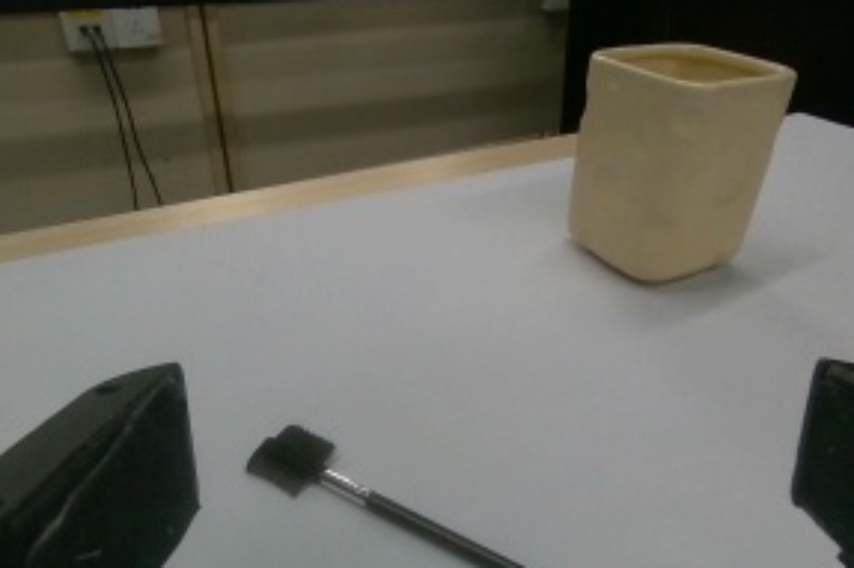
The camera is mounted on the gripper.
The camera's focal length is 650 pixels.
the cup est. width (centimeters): 9.8
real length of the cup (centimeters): 13.8
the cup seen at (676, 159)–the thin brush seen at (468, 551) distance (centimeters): 21.5
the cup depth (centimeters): 31.0
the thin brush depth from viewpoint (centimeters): 20.9
